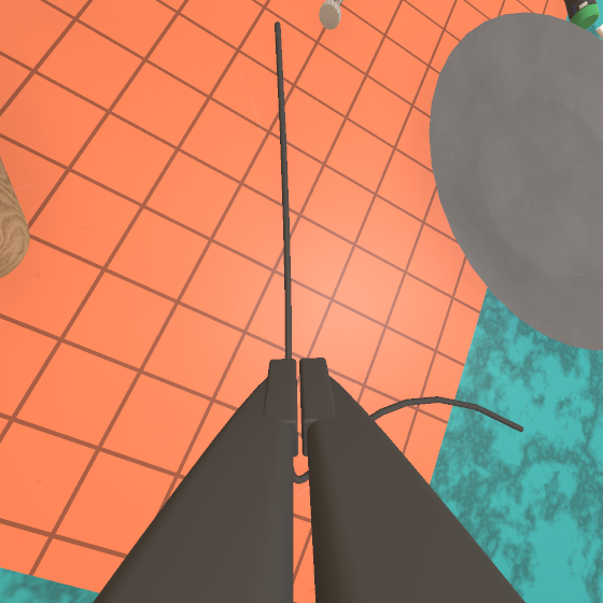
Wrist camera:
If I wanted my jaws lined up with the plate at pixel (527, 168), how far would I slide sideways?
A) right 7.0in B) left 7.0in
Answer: A
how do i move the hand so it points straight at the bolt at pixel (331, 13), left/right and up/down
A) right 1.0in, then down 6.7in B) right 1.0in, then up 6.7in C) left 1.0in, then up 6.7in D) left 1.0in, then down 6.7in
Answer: B
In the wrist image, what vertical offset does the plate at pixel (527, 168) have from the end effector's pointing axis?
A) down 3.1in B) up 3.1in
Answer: B
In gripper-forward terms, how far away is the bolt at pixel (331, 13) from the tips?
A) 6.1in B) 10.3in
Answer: A
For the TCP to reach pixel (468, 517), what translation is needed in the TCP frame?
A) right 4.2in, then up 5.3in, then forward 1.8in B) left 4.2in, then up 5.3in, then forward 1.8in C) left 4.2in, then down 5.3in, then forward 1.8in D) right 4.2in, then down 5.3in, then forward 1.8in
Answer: D
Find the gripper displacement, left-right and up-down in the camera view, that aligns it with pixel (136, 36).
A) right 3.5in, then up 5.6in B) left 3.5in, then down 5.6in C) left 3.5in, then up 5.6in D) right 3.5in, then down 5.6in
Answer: C
